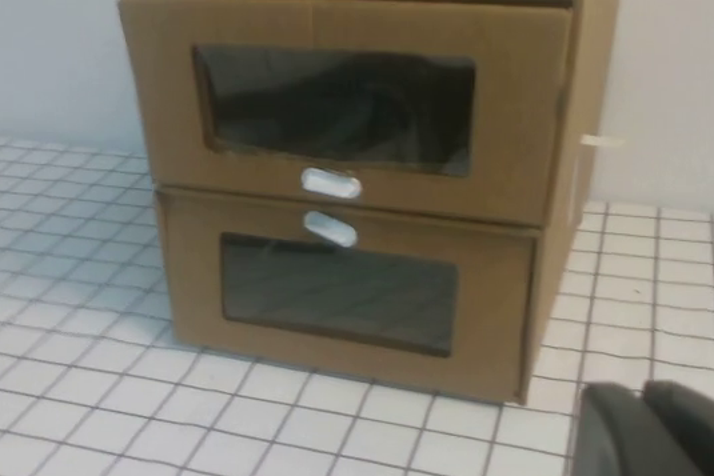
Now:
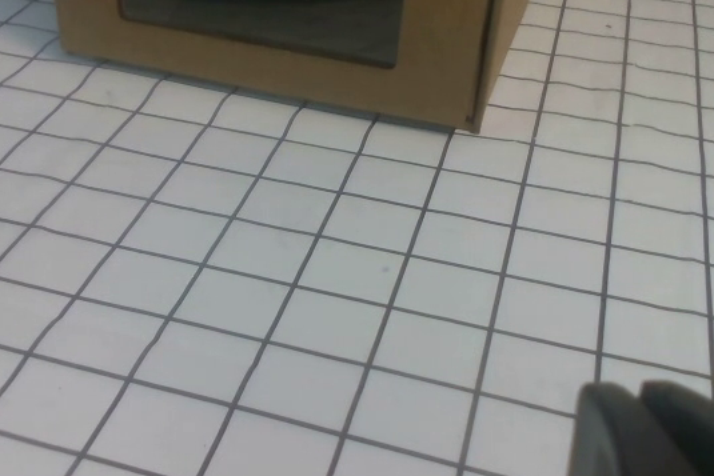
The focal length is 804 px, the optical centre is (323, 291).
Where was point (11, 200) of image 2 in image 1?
out of view
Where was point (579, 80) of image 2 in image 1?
[613, 348]
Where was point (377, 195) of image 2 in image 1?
[439, 471]
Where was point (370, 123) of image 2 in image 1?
[431, 397]
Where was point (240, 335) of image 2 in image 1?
out of view
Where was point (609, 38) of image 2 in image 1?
[638, 303]
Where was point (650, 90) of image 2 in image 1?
[677, 356]
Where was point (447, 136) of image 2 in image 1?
[498, 409]
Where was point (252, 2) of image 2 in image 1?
[328, 306]
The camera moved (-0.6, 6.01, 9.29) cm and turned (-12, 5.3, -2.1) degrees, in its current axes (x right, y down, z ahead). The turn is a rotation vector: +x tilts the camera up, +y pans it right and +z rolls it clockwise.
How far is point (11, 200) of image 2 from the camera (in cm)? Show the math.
Same point in image 1: out of view, so can't triangulate
Depth ≈ 43.8 cm
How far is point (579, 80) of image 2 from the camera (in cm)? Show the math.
Same point in image 1: (613, 348)
Lens distortion: small
With the camera's turn undone = (613, 348) rotated by (12, -5.3, 2.1) degrees = (533, 189)
Parallax in y = 189 - 80 = 109 px
Pixels from centre = 189 - 291 = -102 px
Depth = (focal length · move down - pixels from centre · move ahead) / parallax = (804 · 6.01 - (-102) · 9.29) / 109 = (4832.04 - (-947.58)) / 109 = 5779.62 / 109 = 53.0 cm
